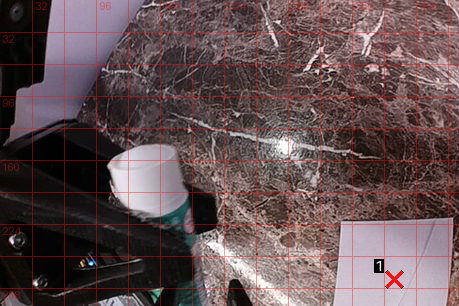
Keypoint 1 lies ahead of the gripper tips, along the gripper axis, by 6.4 centimetres.
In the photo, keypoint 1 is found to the right of the gripper.
